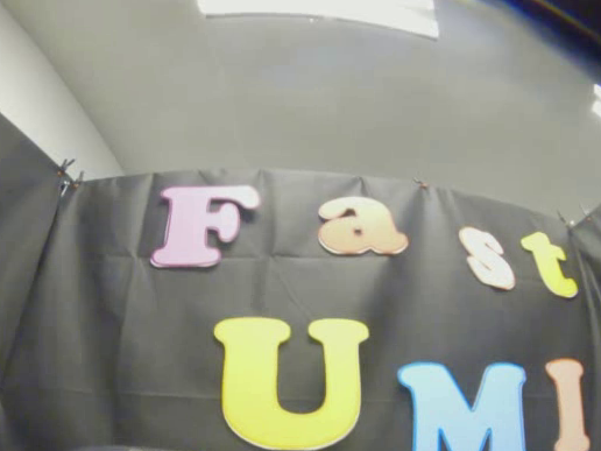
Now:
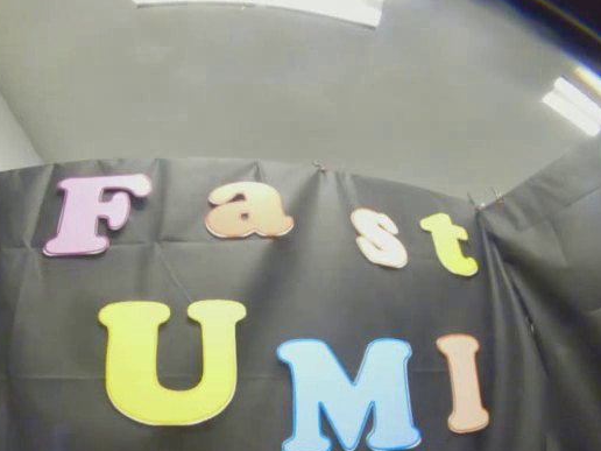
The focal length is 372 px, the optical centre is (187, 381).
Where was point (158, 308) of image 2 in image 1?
[278, 325]
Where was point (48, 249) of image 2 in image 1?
[156, 260]
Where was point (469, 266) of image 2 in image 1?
[570, 287]
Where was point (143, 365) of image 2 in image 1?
[263, 385]
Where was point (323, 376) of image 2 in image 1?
[443, 402]
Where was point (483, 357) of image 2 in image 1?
[587, 382]
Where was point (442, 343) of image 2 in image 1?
[551, 367]
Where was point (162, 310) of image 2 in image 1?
[282, 328]
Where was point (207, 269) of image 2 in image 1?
[325, 287]
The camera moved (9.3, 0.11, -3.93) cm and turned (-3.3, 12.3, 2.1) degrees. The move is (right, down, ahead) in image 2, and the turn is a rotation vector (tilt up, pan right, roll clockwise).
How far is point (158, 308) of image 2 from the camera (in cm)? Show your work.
In image 1: (278, 325)
Lens distortion: too large to triangulate
Depth by eye: about 88.6 cm
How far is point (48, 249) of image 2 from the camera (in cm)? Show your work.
In image 1: (156, 260)
Lens distortion: too large to triangulate
Depth by eye: about 92.7 cm
